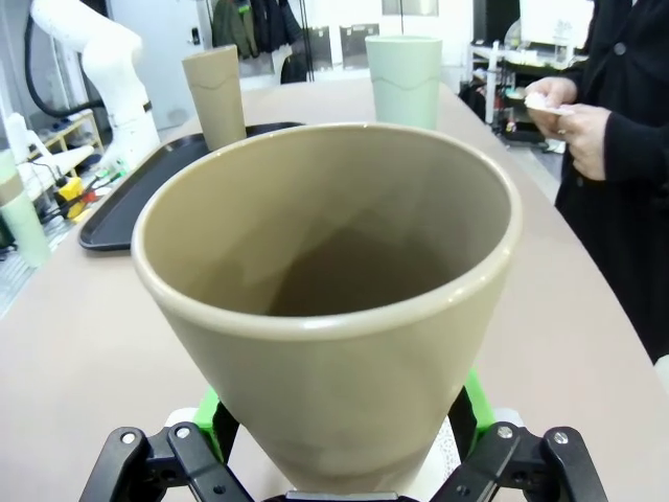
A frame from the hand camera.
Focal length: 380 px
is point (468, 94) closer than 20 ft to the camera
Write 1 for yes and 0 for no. 1
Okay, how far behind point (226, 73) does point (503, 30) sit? 9.6 ft
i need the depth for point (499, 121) 9.0 ft
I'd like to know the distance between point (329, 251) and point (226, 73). 1.5 ft
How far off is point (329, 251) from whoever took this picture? 0.4 ft
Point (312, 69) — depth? 12.3 ft
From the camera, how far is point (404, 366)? 0.2 ft
